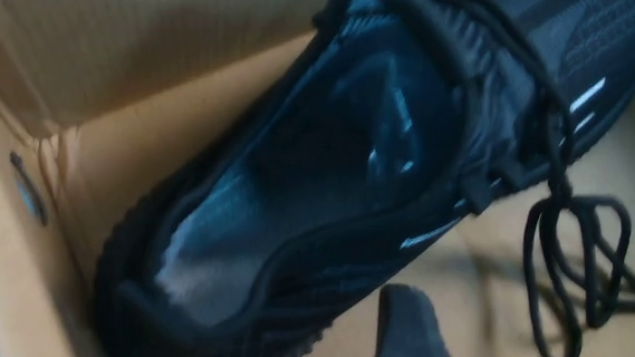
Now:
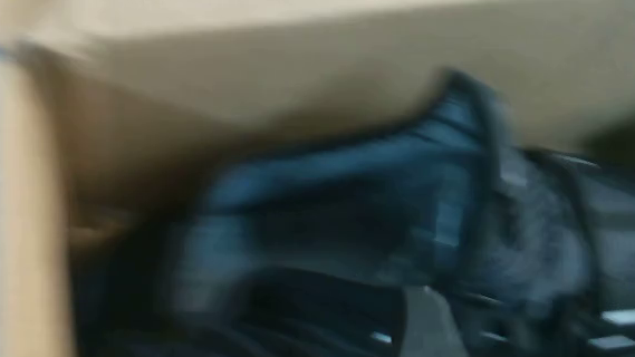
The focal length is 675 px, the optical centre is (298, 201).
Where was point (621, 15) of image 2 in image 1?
out of view
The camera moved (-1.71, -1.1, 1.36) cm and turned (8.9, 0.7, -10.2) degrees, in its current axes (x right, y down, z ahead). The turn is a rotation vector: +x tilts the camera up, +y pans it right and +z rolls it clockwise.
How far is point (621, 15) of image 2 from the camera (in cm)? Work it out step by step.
Match in image 1: out of view, so can't triangulate
Depth ≈ 22.9 cm
